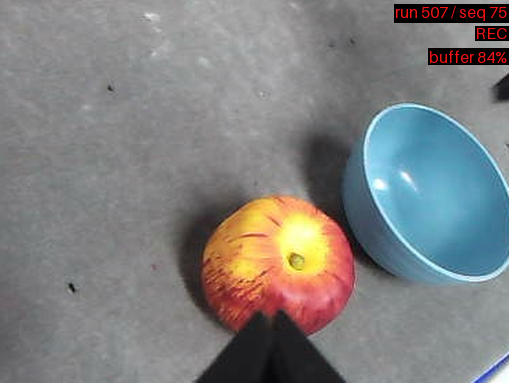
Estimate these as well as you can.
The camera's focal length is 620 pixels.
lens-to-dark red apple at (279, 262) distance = 30.3 cm
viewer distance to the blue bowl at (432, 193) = 44.5 cm
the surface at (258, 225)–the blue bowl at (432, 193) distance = 18.5 cm
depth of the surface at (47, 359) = 29.0 cm
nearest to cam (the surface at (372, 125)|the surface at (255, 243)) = The surface at (255, 243)
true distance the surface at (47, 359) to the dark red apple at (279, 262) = 11.5 cm
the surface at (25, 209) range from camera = 31.6 cm
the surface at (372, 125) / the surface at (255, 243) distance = 12.8 cm
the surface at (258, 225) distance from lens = 31.0 cm
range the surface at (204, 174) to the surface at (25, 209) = 10.6 cm
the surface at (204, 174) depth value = 37.7 cm
